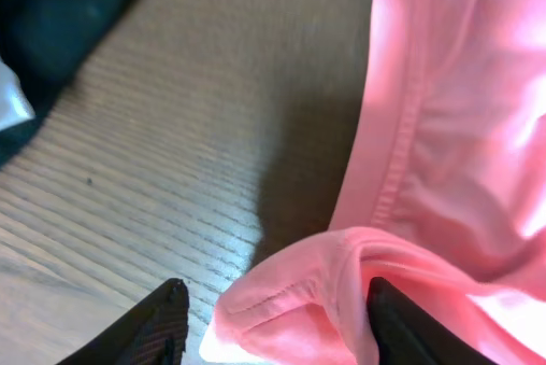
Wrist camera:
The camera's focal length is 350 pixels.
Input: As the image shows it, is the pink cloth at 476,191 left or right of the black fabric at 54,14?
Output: Right
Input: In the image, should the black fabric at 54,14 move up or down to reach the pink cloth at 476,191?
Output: Down
